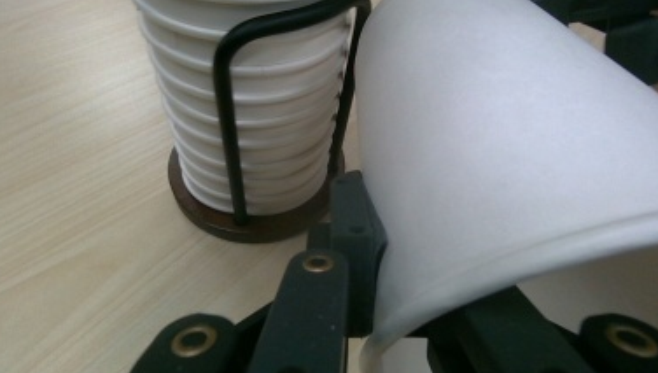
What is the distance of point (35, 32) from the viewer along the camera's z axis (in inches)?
12.32

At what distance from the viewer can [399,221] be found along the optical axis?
0.265 feet

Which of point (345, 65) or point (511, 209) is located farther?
point (345, 65)

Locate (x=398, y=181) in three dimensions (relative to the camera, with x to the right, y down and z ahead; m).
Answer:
(0.016, -0.001, 0.086)

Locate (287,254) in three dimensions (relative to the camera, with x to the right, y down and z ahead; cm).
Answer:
(-2.3, 3.8, 21.1)

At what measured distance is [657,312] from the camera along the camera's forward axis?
0.325ft

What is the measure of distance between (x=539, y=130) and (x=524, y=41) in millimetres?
30

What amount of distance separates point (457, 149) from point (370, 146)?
36 millimetres

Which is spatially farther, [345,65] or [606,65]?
[345,65]

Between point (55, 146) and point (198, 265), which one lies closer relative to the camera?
point (198, 265)

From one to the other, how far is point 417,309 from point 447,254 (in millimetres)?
11

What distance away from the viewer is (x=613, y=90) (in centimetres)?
7.2

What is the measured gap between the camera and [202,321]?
0.200ft

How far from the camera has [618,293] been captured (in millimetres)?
108

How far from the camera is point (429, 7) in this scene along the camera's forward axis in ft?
0.378

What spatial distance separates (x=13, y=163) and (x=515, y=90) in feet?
0.902

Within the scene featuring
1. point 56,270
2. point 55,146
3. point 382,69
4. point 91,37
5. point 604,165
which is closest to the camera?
point 604,165

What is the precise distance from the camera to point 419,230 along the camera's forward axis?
2.93 inches

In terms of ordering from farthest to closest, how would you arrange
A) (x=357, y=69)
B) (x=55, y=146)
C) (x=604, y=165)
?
(x=55, y=146) → (x=357, y=69) → (x=604, y=165)

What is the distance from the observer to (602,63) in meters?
0.079

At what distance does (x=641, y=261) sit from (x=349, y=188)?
0.081m

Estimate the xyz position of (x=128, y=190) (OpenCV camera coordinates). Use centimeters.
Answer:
(-11.9, 0.2, 22.6)
